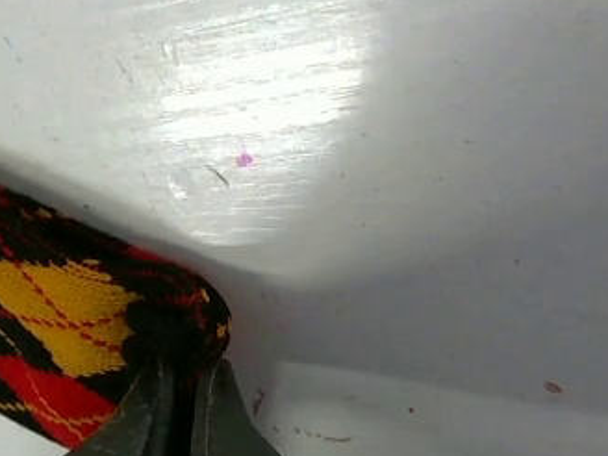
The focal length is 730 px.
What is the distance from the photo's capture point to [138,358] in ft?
0.49

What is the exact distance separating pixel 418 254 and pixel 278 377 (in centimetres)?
4.6

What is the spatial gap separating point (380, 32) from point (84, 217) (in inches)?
2.95

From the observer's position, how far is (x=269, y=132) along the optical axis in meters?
0.12

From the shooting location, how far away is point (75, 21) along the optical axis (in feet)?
0.41

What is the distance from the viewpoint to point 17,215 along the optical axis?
0.483 ft

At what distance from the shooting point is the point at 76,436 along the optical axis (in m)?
0.17

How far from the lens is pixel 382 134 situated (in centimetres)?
11.7

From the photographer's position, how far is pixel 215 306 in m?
0.15

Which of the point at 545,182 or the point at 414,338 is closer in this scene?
the point at 545,182

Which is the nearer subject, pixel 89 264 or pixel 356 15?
pixel 356 15

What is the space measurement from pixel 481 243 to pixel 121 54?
0.224ft

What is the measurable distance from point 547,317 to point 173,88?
73 millimetres

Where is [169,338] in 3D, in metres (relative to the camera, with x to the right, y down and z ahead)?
(-0.027, 0.022, 0.142)

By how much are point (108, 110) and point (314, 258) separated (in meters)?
0.05

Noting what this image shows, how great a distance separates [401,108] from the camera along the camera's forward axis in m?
0.11

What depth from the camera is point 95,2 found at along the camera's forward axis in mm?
122

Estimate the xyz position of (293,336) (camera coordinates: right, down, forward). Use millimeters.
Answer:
(-2, 22, 147)

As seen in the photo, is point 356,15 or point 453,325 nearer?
point 356,15

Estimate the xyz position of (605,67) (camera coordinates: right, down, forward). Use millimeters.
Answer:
(39, -21, 101)
